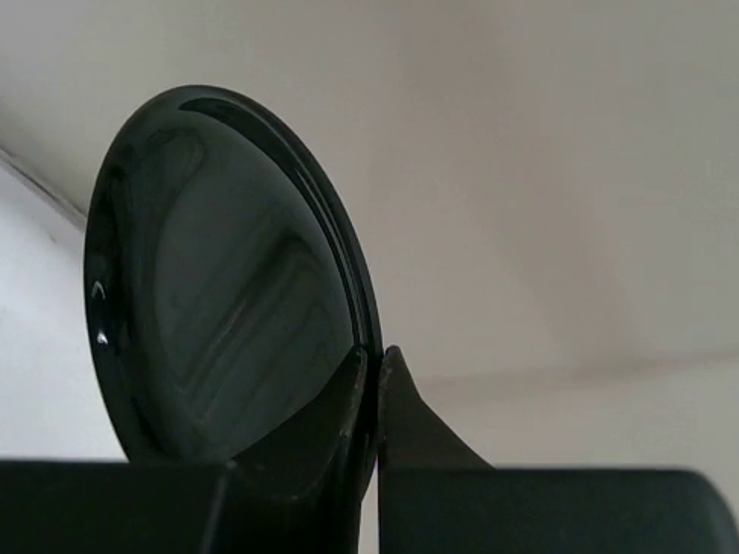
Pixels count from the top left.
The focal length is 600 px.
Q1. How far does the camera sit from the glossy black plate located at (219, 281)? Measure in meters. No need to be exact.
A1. Maybe 0.18 meters.

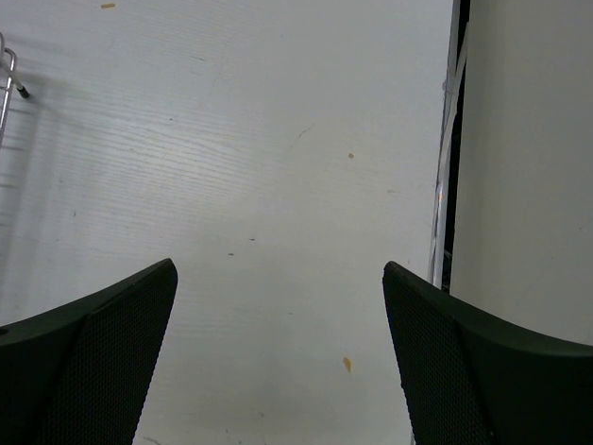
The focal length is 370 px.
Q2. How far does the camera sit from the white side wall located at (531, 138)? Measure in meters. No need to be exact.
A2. Maybe 0.32 meters.

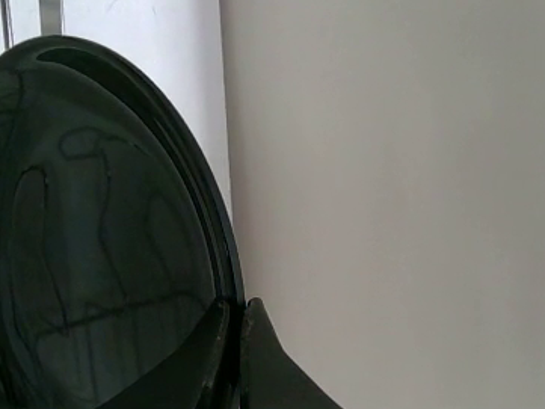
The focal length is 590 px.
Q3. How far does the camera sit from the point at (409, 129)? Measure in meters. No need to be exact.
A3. Maybe 0.44 meters.

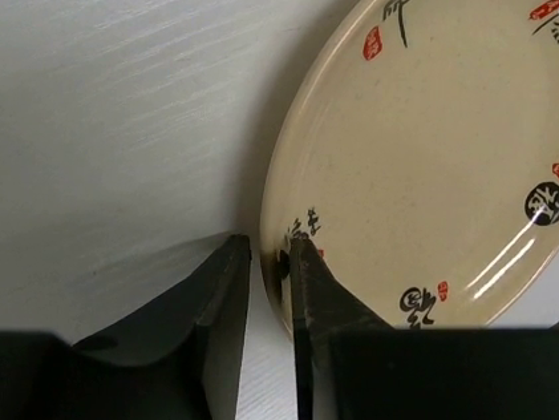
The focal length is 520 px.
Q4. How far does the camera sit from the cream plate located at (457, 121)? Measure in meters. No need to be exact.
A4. Maybe 0.17 meters.

